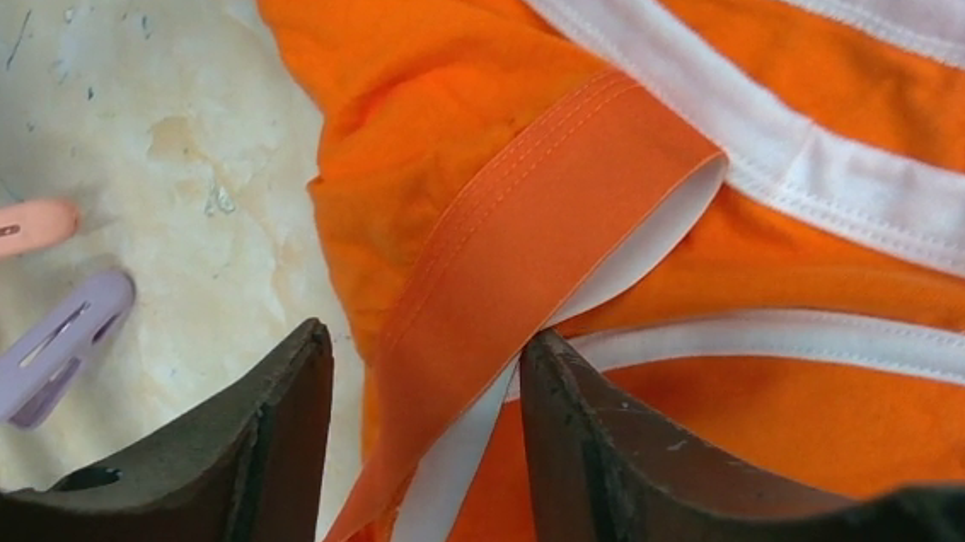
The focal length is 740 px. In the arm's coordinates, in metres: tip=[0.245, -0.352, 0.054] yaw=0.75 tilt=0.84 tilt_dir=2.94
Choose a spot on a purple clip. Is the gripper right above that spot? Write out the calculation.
Purple clip: pixel (12, 392)
Going straight down, the gripper lands at: (438, 335)
Error right in the image ≈ -0.132 m
Error up in the image ≈ -0.037 m
Image right, in the arm's axes = (cos(yaw), sin(yaw)) = (cos(0.75), sin(0.75)) = (0.732, 0.682)
Image up, in the arm's axes = (-sin(yaw), cos(yaw)) = (-0.682, 0.732)
Move = error right × image right + error up × image up = -0.132 × (0.732, 0.682) + (-0.037) × (-0.682, 0.732) = (-0.071, -0.117) m
New position = tip + move = (0.245, -0.352) + (-0.071, -0.117) = (0.174, -0.469) m
Distance to move = √((-0.071)² + (-0.117)²) = 0.137 m
Lined up (within 0.02 m)? 0.137 ≥ 0.02, so no
